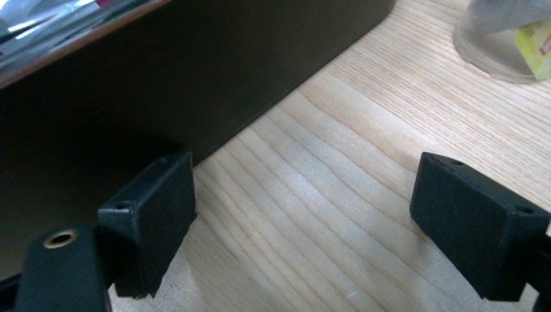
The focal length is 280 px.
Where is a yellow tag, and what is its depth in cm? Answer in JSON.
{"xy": [533, 37], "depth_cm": 11.8}
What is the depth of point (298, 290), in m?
0.091
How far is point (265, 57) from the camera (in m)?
0.095
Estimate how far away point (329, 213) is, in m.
0.102
